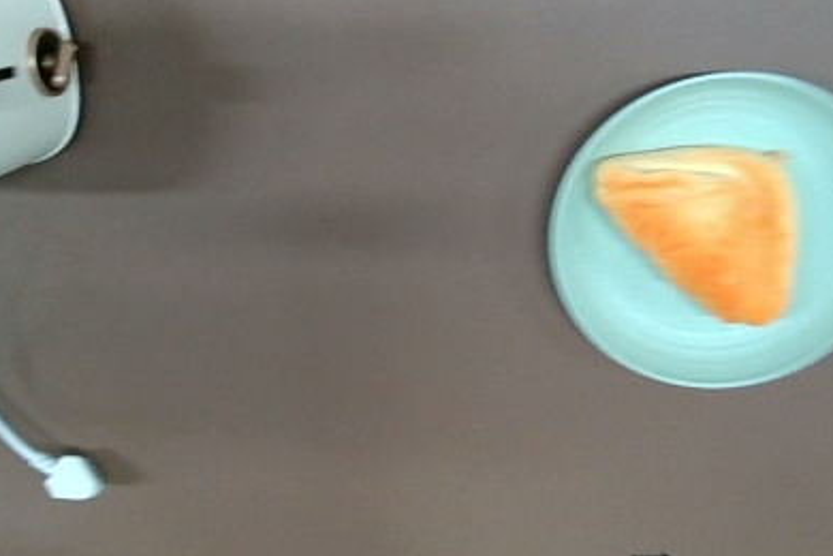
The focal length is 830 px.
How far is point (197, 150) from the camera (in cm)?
53.3
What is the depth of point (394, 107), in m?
0.506
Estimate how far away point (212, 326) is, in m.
0.581
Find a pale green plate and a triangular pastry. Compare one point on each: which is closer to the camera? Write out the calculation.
Pale green plate: pixel (620, 300), depth: about 52.6 cm
Triangular pastry: pixel (710, 212), depth: about 46.6 cm
Comparison: 46.6 < 52.6
Closer to the camera: triangular pastry
